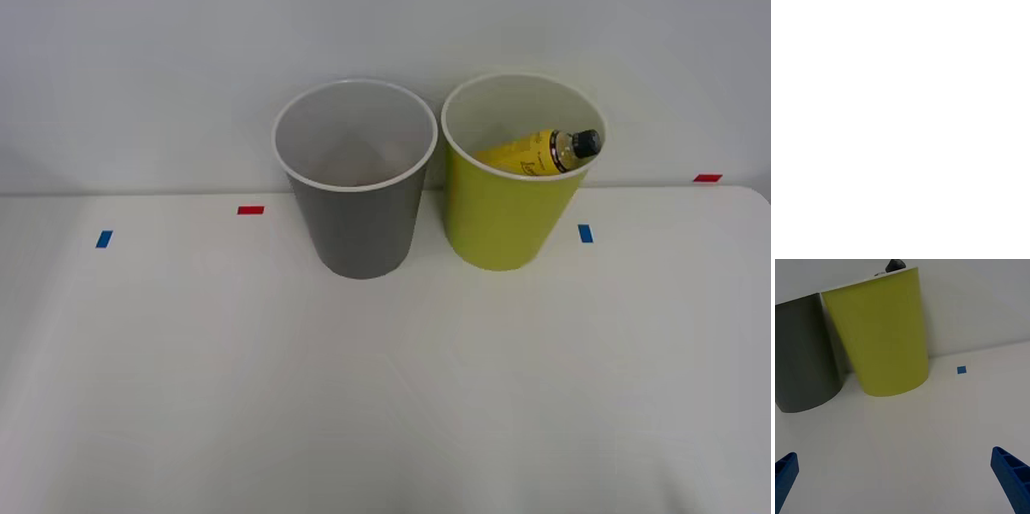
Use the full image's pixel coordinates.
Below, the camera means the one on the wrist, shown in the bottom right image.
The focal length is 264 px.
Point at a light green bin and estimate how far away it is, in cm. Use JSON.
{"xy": [880, 334], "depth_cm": 48.4}
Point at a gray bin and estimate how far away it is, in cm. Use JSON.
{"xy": [793, 351], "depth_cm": 51.7}
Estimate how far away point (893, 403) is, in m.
0.515
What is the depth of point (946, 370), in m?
0.598
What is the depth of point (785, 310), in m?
0.478
